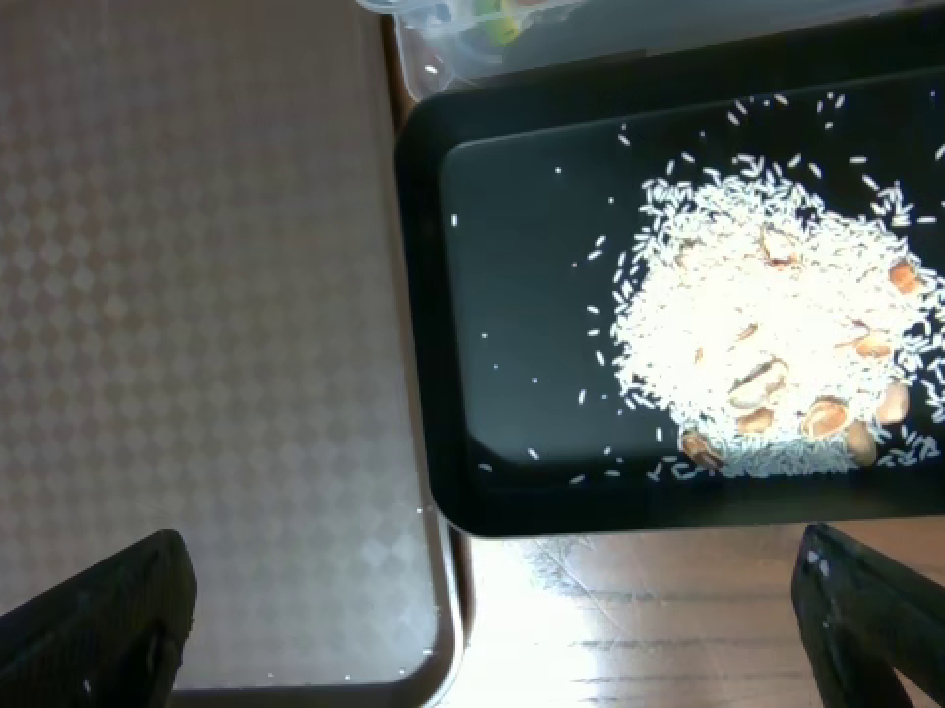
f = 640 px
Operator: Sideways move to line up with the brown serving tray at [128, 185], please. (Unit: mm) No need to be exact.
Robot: left: 185
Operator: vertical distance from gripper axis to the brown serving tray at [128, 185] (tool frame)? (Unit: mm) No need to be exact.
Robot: up: 12
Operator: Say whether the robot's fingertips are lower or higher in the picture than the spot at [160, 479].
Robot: lower
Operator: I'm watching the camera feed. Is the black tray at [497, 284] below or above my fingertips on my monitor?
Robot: above
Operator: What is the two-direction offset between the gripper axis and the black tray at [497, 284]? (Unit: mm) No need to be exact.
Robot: right: 6; down: 24
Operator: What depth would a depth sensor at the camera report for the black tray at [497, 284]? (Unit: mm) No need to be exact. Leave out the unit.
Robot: 299
